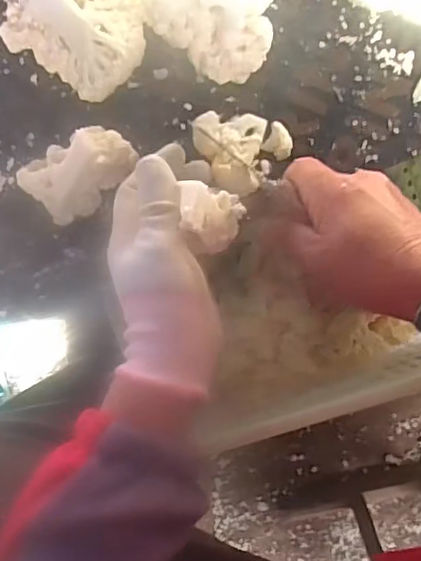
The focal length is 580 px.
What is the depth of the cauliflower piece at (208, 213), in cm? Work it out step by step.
Opposite edges: (199, 180), (199, 254)
Real size: about 4.3 cm
Size in the image = 254 - 180 = 74 px
Distance = focal length * real size / size in the image = 580 * 4.3 / 74 = 33.7 cm
